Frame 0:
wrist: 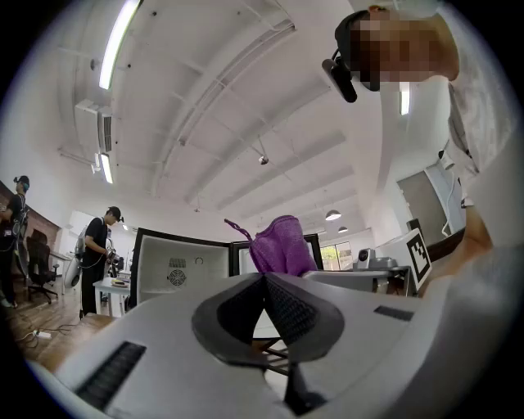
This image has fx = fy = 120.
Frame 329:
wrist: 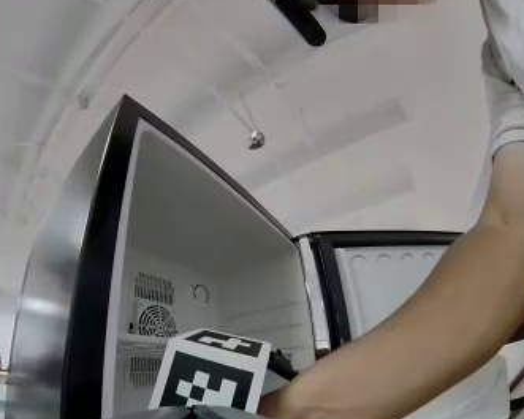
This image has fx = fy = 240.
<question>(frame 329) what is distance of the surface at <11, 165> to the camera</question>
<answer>7.6 ft</answer>
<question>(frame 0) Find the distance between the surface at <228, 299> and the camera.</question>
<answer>0.2 ft</answer>
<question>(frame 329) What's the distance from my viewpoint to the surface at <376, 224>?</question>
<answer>14.2 ft</answer>
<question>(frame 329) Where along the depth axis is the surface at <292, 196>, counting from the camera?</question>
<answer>13.3 ft</answer>
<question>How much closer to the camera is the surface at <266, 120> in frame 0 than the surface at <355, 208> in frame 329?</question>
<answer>7.0 ft</answer>
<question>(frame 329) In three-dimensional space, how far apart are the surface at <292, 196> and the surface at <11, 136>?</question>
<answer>13.5 ft</answer>
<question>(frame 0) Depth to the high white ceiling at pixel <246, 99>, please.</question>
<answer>6.0 ft</answer>
